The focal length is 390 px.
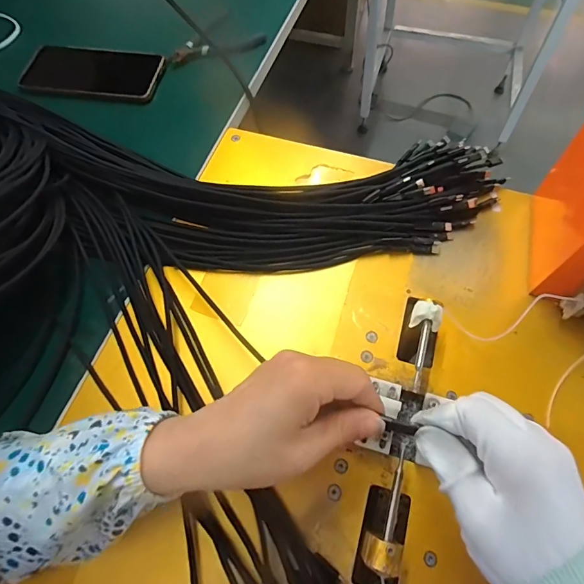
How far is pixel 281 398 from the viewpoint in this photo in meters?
0.21

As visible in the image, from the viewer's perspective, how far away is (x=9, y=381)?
1.101 feet

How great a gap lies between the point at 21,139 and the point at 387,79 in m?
1.52

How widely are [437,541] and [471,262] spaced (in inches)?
8.97

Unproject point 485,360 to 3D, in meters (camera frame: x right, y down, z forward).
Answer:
(0.168, 0.058, 0.328)

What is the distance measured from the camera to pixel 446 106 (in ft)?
4.74

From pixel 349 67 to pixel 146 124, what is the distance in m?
1.37

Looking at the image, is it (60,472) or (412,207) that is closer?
(60,472)

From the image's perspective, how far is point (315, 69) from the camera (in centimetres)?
149.5

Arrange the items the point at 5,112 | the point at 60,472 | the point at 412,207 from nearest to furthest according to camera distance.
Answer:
the point at 60,472, the point at 412,207, the point at 5,112

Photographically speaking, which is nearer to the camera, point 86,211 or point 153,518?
point 153,518

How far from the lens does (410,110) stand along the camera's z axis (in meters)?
1.43

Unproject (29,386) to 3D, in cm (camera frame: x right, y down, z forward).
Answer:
(-20.4, 7.3, 33.0)

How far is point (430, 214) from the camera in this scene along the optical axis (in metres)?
0.36

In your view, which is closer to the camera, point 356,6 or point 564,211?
point 564,211

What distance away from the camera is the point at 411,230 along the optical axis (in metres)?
0.36

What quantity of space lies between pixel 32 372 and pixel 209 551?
196 mm

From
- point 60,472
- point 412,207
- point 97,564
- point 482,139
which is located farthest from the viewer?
point 482,139

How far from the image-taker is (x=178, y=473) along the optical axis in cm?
21.3

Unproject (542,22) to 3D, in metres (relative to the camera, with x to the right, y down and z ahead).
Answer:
(0.814, -0.875, 1.172)

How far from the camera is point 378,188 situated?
14.24 inches

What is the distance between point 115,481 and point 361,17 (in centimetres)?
164.8

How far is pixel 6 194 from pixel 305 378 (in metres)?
0.28
